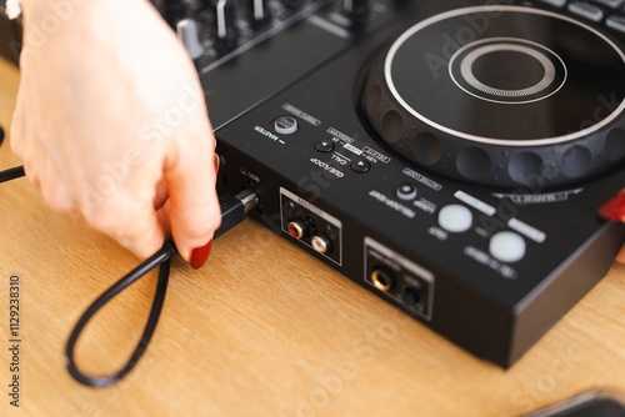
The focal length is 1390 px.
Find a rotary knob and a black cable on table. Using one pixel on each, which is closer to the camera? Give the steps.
Rotary knob: at (189, 36), depth ≈ 69.0 cm
Black cable on table: at (109, 296), depth ≈ 58.6 cm
Comparison: 58.6 < 69.0
Answer: black cable on table
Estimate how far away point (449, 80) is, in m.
0.64
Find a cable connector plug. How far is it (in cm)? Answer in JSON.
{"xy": [235, 210], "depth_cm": 63.1}
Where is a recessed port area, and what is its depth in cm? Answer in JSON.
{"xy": [399, 279], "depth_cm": 59.0}
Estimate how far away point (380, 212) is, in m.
0.59
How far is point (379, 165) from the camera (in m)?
0.61
